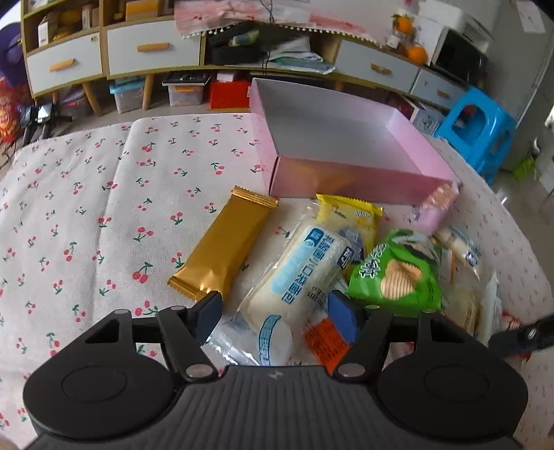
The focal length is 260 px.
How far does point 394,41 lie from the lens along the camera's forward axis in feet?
2.75

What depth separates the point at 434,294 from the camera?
12.7 cm

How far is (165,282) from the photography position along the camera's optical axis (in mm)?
167

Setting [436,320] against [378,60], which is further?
[378,60]

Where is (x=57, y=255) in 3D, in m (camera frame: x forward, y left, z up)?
(0.157, 0.180, -0.016)

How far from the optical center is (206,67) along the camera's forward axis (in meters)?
0.81

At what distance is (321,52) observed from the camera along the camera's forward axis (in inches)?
36.65

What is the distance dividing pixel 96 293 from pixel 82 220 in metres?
0.07

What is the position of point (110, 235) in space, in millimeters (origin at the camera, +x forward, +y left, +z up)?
(179, 133, 0)

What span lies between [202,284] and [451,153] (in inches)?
19.65

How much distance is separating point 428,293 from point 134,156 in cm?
28.9

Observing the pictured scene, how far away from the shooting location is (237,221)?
19.7cm

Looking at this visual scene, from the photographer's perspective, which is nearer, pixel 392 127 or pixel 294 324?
pixel 294 324

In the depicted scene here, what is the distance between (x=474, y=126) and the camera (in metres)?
1.10

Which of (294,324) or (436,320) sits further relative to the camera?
(294,324)

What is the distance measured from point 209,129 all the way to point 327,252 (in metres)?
0.22

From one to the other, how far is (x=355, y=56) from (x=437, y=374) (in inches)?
46.60

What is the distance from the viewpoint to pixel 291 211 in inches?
8.93

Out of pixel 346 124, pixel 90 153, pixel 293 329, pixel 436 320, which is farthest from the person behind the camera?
pixel 346 124

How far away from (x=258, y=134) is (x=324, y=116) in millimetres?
155

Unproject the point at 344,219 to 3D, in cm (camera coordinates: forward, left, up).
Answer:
(20.3, -5.6, 1.2)

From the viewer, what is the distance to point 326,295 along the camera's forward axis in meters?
0.15

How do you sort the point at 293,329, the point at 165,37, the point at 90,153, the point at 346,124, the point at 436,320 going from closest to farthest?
the point at 436,320
the point at 293,329
the point at 90,153
the point at 346,124
the point at 165,37
